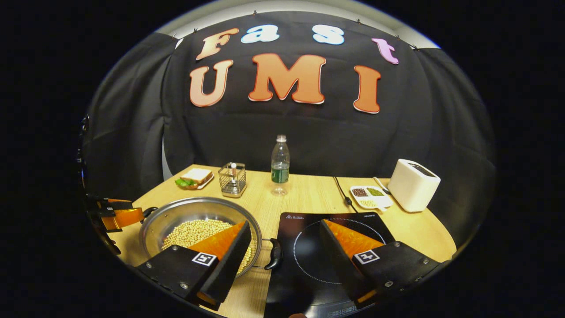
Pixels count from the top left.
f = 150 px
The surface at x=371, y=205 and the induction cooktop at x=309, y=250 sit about 0.325 metres from each other.
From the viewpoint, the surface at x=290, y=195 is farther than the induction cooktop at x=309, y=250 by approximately 0.294 metres.
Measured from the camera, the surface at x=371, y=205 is 0.415 metres away.
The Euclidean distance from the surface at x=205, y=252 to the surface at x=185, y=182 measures 0.505 metres.
